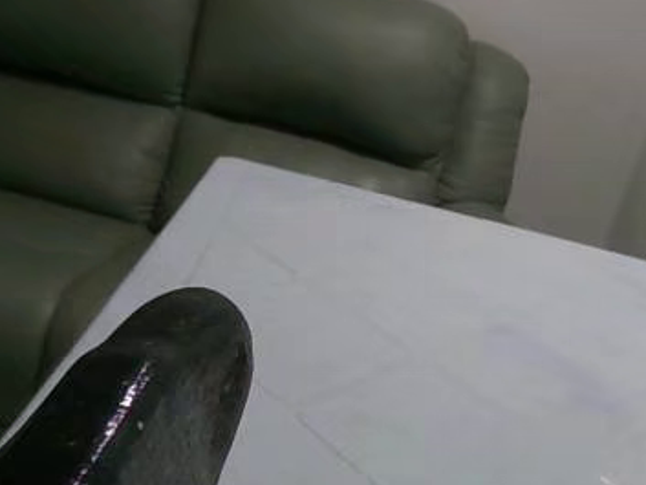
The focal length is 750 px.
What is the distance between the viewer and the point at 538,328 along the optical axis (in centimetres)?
52.7

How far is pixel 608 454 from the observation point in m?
0.37

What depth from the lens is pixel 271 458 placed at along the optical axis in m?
0.30

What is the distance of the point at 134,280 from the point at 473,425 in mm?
208

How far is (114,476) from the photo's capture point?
0.07 metres

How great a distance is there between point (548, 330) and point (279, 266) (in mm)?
199

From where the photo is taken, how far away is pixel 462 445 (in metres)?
0.35

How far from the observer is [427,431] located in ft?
1.16

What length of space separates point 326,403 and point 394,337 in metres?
0.10

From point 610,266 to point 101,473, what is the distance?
0.74 meters

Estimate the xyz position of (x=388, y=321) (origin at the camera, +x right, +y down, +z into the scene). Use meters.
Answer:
(0.043, 0.050, 0.473)

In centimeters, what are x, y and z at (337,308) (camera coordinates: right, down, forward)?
(1.1, 4.2, 47.3)

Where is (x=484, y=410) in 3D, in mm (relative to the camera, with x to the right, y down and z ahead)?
(86, 90, 386)

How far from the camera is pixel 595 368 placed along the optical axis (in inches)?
18.84

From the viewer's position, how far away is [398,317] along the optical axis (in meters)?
0.48

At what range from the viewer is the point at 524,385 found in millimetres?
428
